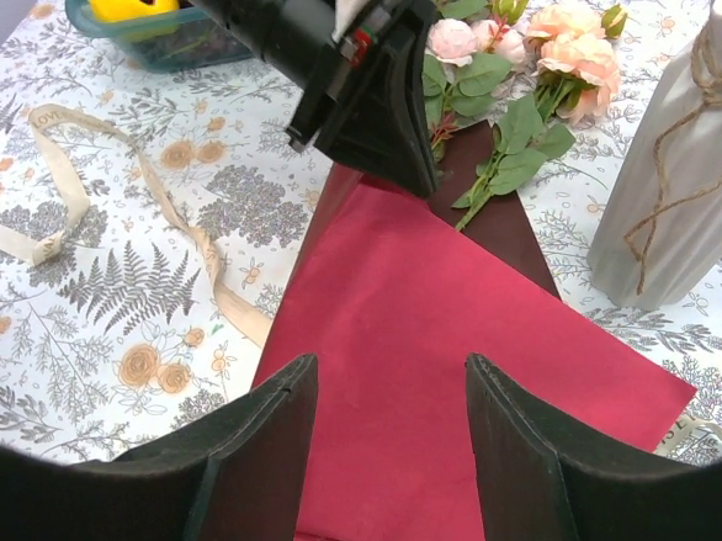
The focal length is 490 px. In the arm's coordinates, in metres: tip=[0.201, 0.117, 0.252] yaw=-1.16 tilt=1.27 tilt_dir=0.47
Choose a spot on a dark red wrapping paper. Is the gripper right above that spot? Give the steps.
Dark red wrapping paper: pixel (431, 357)
Spot straight below the gripper: (447, 442)
Gap right in the image ≈ -0.008 m
Gap up in the image ≈ 0.058 m
Image right, in the arm's axes = (cos(yaw), sin(yaw)) = (cos(-1.16), sin(-1.16)) = (0.399, -0.917)
Image up, in the arm's axes = (-sin(yaw), cos(yaw)) = (0.917, 0.399)
Move = gap right × image right + gap up × image up = -0.008 × (0.399, -0.917) + 0.058 × (0.917, 0.399) = (0.050, 0.030) m
Goal = tip + move = (0.201, 0.117) + (0.050, 0.030) = (0.251, 0.147) m
Length of the move = √(0.050² + 0.030²) = 0.058 m
Lined up (within 0.02 m)? 0.058 ≥ 0.02, so no
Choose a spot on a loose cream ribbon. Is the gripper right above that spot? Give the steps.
Loose cream ribbon: pixel (173, 210)
Spot straight below the gripper: (447, 442)
Gap right in the image ≈ -0.276 m
Gap up in the image ≈ 0.239 m
Image right, in the arm's axes = (cos(yaw), sin(yaw)) = (cos(-1.16), sin(-1.16)) = (0.399, -0.917)
Image up, in the arm's axes = (-sin(yaw), cos(yaw)) = (0.917, 0.399)
Move = gap right × image right + gap up × image up = -0.276 × (0.399, -0.917) + 0.239 × (0.917, 0.399) = (0.109, 0.348) m
Goal = tip + move = (0.201, 0.117) + (0.109, 0.348) = (0.310, 0.465) m
Length of the move = √(0.109² + 0.348²) = 0.365 m
Lined up (within 0.02 m)? 0.365 ≥ 0.02, so no
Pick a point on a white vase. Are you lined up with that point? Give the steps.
White vase: pixel (690, 160)
Spot straight below the gripper: (447, 442)
Gap right in the image ≈ 0.133 m
Gap up in the image ≈ 0.109 m
Image right, in the arm's axes = (cos(yaw), sin(yaw)) = (cos(-1.16), sin(-1.16)) = (0.399, -0.917)
Image up, in the arm's axes = (-sin(yaw), cos(yaw)) = (0.917, 0.399)
Move = gap right × image right + gap up × image up = 0.133 × (0.399, -0.917) + 0.109 × (0.917, 0.399) = (0.153, -0.078) m
Goal = tip + move = (0.201, 0.117) + (0.153, -0.078) = (0.354, 0.039) m
Length of the move = √(0.153² + (-0.078)²) = 0.172 m
Lined up (within 0.02 m)? 0.172 ≥ 0.02, so no
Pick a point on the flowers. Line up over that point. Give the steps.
Flowers: pixel (573, 25)
Spot straight below the gripper: (447, 442)
Gap right in the image ≈ 0.129 m
Gap up in the image ≈ 0.352 m
Image right, in the arm's axes = (cos(yaw), sin(yaw)) = (cos(-1.16), sin(-1.16)) = (0.399, -0.917)
Image up, in the arm's axes = (-sin(yaw), cos(yaw)) = (0.917, 0.399)
Move = gap right × image right + gap up × image up = 0.129 × (0.399, -0.917) + 0.352 × (0.917, 0.399) = (0.374, 0.022) m
Goal = tip + move = (0.201, 0.117) + (0.374, 0.022) = (0.575, 0.139) m
Length of the move = √(0.374² + 0.022²) = 0.375 m
Lined up before the move (within 0.02 m)? 0.375 ≥ 0.02, so no
